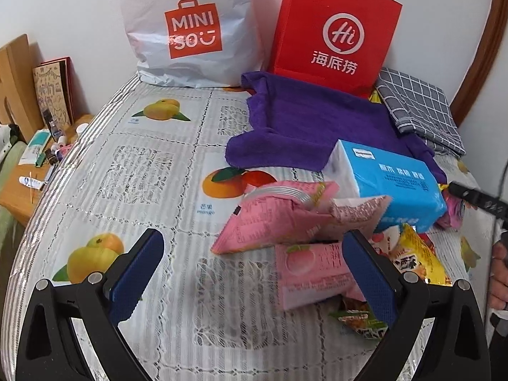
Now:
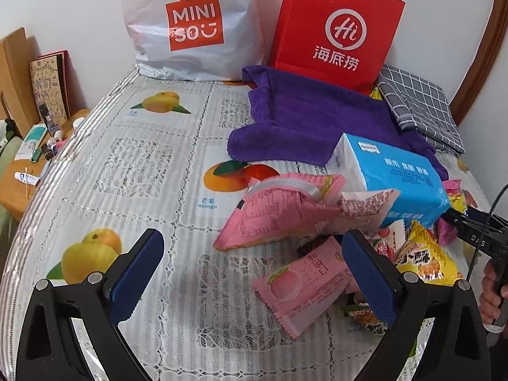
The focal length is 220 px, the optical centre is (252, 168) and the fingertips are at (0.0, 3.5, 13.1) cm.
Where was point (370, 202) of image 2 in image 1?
[362, 208]
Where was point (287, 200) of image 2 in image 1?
[280, 208]
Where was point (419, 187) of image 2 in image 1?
[413, 192]
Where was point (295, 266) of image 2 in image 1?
[289, 270]
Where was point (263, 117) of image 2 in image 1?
[260, 123]
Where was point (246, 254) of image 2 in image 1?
[242, 258]
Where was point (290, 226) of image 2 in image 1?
[283, 233]
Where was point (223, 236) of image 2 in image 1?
[220, 241]
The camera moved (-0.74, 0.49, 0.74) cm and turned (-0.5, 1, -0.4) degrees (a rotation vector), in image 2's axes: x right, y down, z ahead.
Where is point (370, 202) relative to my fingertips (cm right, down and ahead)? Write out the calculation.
In image 1: (362, 208)
Lens distortion: too large to triangulate
Depth by eye ≈ 15.6 cm
Right of the camera ≈ 9.4 cm
Down from the camera ≈ 2.7 cm
Offset = (right, down, depth) − fingertips = (9.4, 2.7, 15.6) − (0.0, 3.5, 13.1) = (9.4, -0.8, 2.5) cm
Between the fingers? no
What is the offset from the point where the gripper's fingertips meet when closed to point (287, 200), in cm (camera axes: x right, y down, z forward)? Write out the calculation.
In image 1: (280, 208)
Lens distortion: too large to triangulate
Depth by eye ≈ 15.0 cm
Right of the camera = (x − centre x) × depth ÷ focal length = (287 − 252) × 15.0 ÷ 220 = 2.4 cm
Down from the camera = (y − centre y) × depth ÷ focal length = (200 − 168) × 15.0 ÷ 220 = 2.2 cm
Offset = (right, down, depth) − fingertips = (2.4, 2.2, 15.0) − (0.0, 3.5, 13.1) = (2.4, -1.3, 1.9) cm
Between the fingers? no
